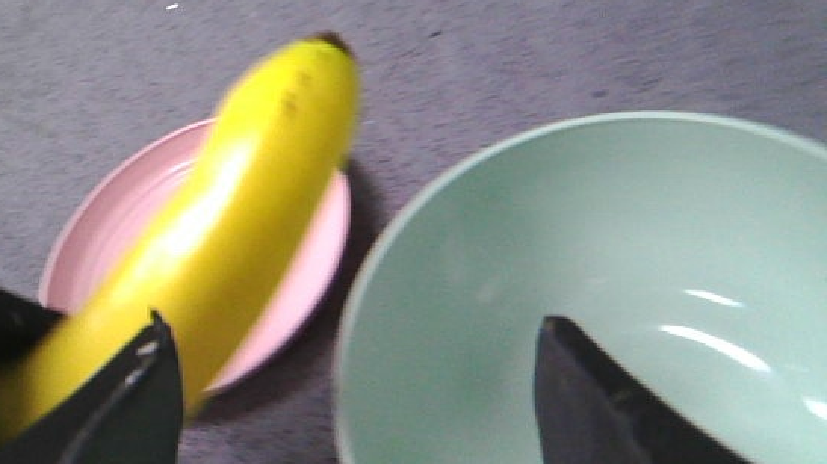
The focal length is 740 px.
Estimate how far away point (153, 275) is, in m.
0.179
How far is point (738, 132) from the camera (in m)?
0.260
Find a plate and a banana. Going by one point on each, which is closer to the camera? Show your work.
Plate: pixel (664, 230), depth ≈ 29.9 cm
Banana: pixel (207, 265), depth ≈ 17.7 cm
Compare the depths: 17.7 < 29.9
Answer: banana
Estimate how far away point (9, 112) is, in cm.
64.9
